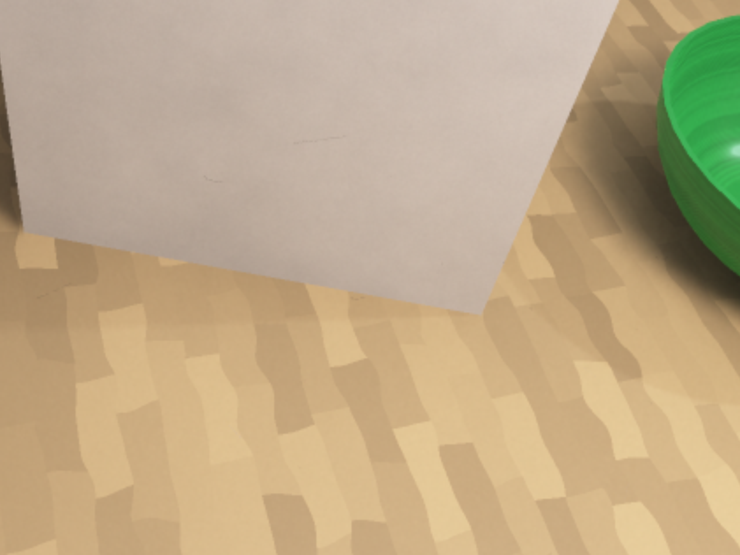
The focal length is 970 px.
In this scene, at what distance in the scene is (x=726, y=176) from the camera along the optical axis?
51.0 centimetres

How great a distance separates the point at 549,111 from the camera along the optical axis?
0.34m

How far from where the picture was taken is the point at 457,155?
358 millimetres

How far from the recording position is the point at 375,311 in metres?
0.42

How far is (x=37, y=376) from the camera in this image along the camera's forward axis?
0.36 meters

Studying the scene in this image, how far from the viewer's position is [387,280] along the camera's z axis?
1.355 feet

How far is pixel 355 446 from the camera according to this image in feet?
1.22

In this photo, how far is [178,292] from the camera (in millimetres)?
403
